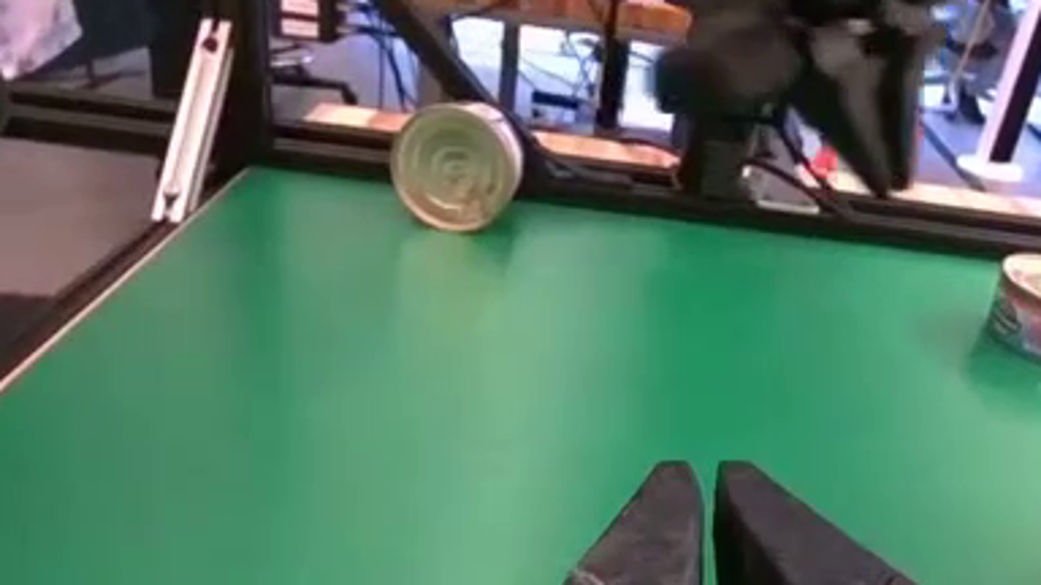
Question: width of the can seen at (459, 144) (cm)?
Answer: 8.8 centimetres

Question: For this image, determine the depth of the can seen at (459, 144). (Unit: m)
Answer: 0.604 metres

